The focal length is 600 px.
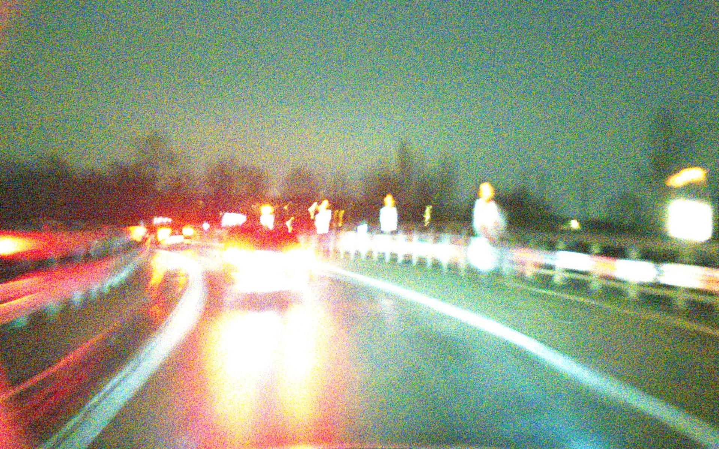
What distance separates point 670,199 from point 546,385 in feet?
17.4

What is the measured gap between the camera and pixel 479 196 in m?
17.8

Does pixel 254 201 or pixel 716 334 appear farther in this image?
pixel 254 201

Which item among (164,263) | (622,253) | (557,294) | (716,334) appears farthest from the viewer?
(164,263)

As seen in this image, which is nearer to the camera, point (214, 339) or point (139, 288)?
point (214, 339)

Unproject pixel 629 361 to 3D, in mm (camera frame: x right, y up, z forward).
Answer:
(3128, -1589, 7157)

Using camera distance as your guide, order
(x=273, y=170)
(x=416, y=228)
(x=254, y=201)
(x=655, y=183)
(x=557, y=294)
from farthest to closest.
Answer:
(x=254, y=201)
(x=273, y=170)
(x=416, y=228)
(x=557, y=294)
(x=655, y=183)

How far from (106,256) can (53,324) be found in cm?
362

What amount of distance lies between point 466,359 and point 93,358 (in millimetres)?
4439

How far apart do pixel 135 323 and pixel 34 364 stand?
3.11m

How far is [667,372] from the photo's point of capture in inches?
262

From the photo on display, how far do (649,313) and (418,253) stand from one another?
39.3 ft

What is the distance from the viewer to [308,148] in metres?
32.5

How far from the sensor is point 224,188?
4647 centimetres

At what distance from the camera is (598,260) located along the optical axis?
39.5 ft

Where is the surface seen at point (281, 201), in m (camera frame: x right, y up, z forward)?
(-5.52, 1.23, 39.71)

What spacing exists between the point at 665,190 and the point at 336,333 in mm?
5919

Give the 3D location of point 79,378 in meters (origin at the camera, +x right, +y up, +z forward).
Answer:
(-3.01, -1.58, 6.35)

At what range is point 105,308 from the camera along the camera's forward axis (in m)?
10.8

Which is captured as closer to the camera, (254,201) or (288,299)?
(288,299)

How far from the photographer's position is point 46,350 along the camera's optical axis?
7.25m

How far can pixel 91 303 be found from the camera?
11.1 metres

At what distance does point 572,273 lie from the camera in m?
12.9
